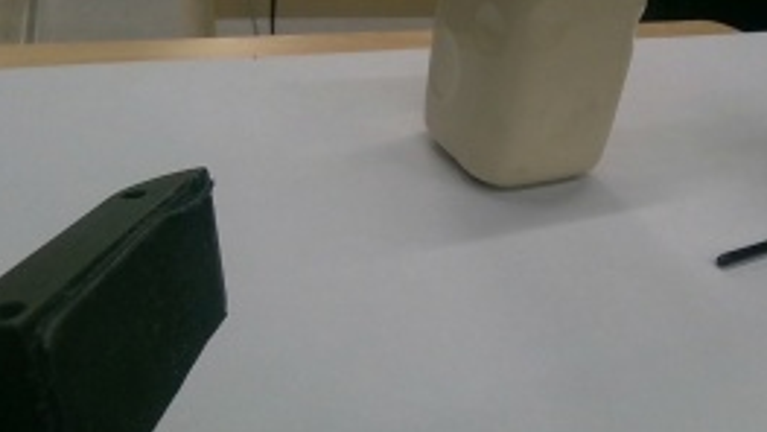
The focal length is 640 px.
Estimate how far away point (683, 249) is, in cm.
29.8
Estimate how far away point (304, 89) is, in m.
0.40
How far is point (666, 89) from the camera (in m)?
0.49
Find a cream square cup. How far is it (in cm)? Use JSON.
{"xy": [543, 1], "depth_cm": 26.4}
